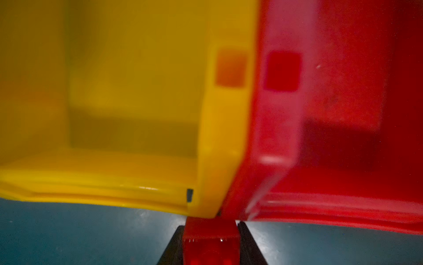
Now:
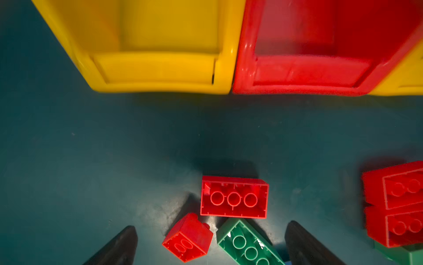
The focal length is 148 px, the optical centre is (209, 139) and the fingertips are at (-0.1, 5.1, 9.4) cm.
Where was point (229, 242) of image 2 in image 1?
out of view
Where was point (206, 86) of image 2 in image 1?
[176, 209]
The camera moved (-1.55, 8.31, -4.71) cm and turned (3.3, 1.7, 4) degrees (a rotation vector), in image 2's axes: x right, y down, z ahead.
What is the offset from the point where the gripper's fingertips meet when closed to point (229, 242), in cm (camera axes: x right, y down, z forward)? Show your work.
In image 1: out of view, so can't triangulate
Depth by eye ≈ 15.3 cm
Right of the camera ≈ 2.0 cm
Down from the camera ≈ 10.0 cm
From the fingertips = (right, down, depth) - fingertips = (2.0, 10.0, 15.3) - (-0.1, 5.1, 9.4) = (2.1, 4.9, 5.9) cm
Is that point where the fingertips would close? no
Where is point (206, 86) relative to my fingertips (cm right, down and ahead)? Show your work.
In image 1: (176, 209)
Lens distortion: small
Without the rotation = (176, 209) rotated by (-3.3, -1.7, -4) degrees = (176, 223)
Parallax in y = 223 - 86 = 137 px
Pixels from centre = 223 - 139 = 84 px
Depth = (focal length × move down - pixels from centre × move ahead) / parallax = (148 × 8.31 - 84 × (-4.71)) / 137 = (1229.88 - (-395.64)) / 137 = 1625.52 / 137 = 11.9 cm
Right of the camera ≈ -0.3 cm
Down from the camera ≈ -3.9 cm
From the fingertips = (right, down, depth) - fingertips = (-0.3, -3.9, 11.9) - (-0.1, 5.1, 9.4) = (-0.2, -9.0, 2.5) cm
Is that point where the fingertips would close? no
